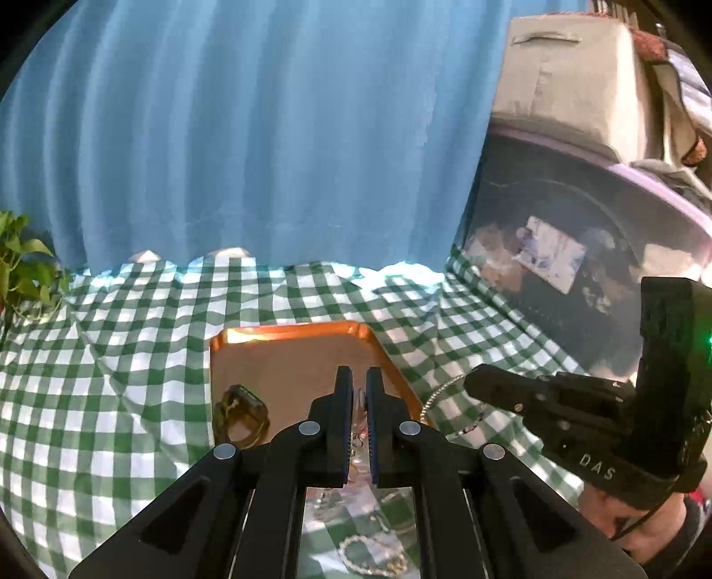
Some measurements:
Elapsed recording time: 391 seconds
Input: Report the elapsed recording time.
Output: 391 seconds
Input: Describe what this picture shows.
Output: A black gripper reaches over a green and white checked cloth with a copper-rimmed tray, a watch-like object and beaded strands, while a hand holds another black device on the right in front of a clear storage bin and a blue curtain hangs behind.
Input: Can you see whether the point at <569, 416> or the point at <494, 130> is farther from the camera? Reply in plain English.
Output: The point at <494, 130>, I'd say.
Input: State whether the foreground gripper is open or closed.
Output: It is nearly closed, with a narrow gap between its fingers.
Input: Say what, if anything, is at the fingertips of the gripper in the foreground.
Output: Something shiny and pale is at the fingertips, but it's not clear what it is or whether it's gripped.
